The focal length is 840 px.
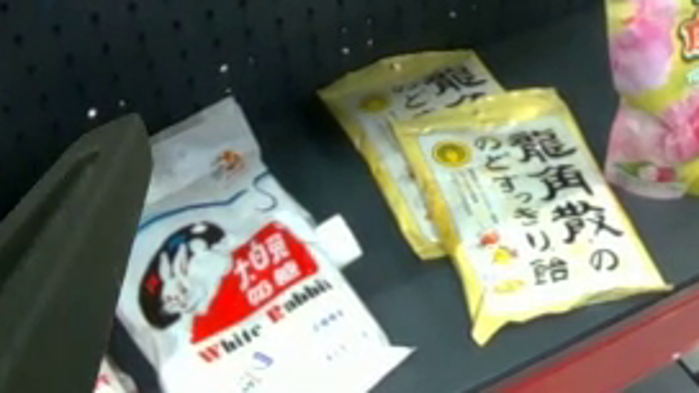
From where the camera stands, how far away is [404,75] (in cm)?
65.7

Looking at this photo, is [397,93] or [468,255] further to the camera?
[397,93]

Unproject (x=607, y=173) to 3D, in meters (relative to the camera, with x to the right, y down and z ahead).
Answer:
(0.183, -0.016, 0.583)

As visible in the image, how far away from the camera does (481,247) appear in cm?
52.1

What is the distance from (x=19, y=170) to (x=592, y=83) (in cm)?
43.1

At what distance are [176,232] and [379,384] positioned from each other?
0.151 m

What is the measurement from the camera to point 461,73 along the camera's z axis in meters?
0.652

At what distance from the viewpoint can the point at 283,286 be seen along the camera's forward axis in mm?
495

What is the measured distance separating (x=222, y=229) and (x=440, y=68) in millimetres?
240

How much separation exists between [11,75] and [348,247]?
24.1 centimetres

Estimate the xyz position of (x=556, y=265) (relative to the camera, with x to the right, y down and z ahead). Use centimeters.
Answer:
(12.8, 4.3, 51.4)

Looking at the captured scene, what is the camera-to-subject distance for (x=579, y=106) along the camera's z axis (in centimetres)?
64.0

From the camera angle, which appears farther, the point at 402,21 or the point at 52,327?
the point at 402,21

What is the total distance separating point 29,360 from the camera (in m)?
0.091

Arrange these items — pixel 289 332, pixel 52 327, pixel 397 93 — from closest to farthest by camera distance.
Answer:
pixel 52 327
pixel 289 332
pixel 397 93

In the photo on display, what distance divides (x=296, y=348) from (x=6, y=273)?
38.8cm

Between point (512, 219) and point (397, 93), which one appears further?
point (397, 93)

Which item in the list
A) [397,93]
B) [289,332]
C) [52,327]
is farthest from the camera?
[397,93]

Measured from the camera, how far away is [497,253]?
517mm

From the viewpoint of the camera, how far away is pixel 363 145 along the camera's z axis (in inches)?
24.02

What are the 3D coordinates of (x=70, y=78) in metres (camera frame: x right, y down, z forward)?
(-0.183, -0.078, 0.572)

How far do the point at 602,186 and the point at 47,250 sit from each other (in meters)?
0.500

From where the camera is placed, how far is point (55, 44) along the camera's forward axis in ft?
1.816
